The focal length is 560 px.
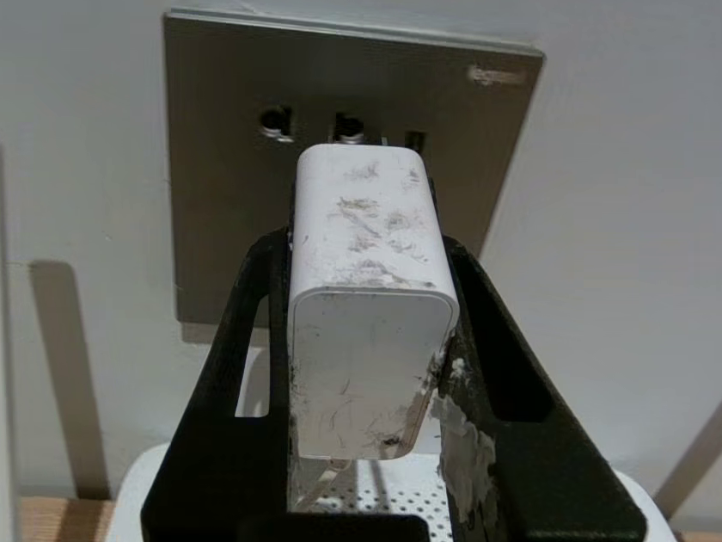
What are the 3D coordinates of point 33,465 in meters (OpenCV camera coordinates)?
(-0.127, 0.076, 0.205)

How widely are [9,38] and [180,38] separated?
0.044m

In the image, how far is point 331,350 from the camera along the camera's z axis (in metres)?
0.105

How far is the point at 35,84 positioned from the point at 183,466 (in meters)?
0.111

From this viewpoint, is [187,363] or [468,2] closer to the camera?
[468,2]

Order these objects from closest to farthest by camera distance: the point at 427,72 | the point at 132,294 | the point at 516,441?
the point at 516,441
the point at 427,72
the point at 132,294

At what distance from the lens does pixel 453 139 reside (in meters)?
0.145

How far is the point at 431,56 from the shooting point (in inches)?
5.22

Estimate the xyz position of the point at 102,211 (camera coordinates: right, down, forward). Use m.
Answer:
(-0.073, -0.017, 0.153)

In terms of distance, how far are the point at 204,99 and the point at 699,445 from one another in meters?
0.225

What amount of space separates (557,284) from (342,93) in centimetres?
9.3

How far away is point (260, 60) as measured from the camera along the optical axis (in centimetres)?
12.9

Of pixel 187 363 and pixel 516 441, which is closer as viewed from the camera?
pixel 516 441

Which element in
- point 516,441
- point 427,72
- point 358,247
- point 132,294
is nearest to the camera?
point 516,441

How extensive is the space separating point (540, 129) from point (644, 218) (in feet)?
0.148

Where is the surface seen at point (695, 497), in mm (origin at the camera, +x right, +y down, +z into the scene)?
(141, 96, 249)

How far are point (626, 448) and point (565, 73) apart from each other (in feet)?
0.504

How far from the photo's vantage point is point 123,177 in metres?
0.149

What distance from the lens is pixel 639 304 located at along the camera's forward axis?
0.620 ft

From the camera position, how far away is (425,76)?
135 millimetres

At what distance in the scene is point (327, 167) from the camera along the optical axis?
0.399 ft

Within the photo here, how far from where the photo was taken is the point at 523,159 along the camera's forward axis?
15.8 cm

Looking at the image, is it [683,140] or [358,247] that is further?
[683,140]
